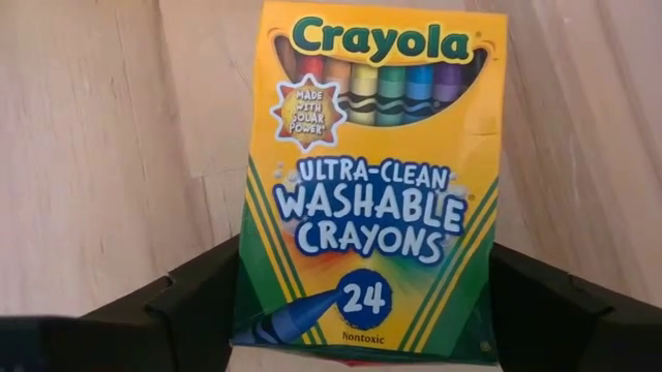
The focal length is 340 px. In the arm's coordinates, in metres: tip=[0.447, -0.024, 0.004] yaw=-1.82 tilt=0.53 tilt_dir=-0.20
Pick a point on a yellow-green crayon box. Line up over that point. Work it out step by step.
Yellow-green crayon box: at (374, 186)
Where the gripper would land: (361, 244)
Offset right in the image ≈ 0.003 m
Offset up in the image ≈ 0.015 m
Image right, in the arm's axes = (cos(yaw), sin(yaw)) = (cos(-1.82), sin(-1.82)) = (-0.247, -0.969)
Image up, in the arm's axes = (-sin(yaw), cos(yaw)) = (0.969, -0.247)
Move = offset right × image right + offset up × image up = 0.003 × (-0.247, -0.969) + 0.015 × (0.969, -0.247) = (0.014, -0.007) m
Target = tip + move = (0.447, -0.024) + (0.014, -0.007) = (0.461, -0.031) m
Distance to move = √(0.014² + (-0.007)²) = 0.016 m
Lined up before the move (within 0.02 m)? 0.016 < 0.02, so yes
